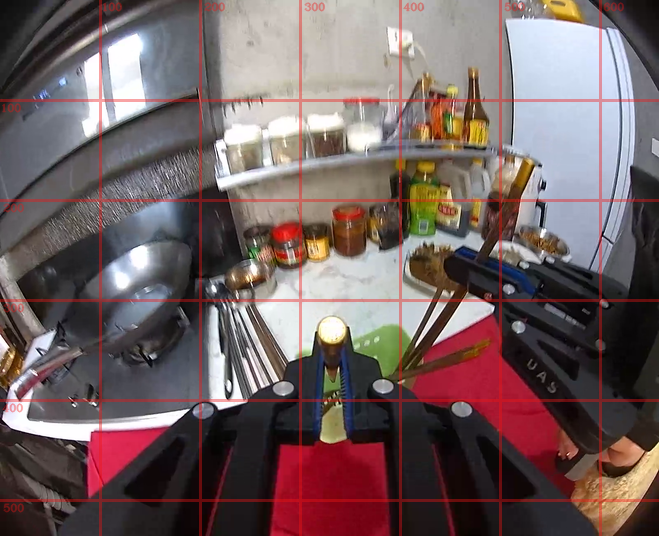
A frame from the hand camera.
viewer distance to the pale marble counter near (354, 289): 23.6 in
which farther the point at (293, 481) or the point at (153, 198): The point at (153, 198)
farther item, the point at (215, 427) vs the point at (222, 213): The point at (222, 213)
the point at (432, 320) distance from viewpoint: 19.3 in
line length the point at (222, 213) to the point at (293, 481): 23.7 in
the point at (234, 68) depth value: 16.1 in
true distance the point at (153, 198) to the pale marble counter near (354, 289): 22.1 in
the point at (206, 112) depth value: 16.4 in
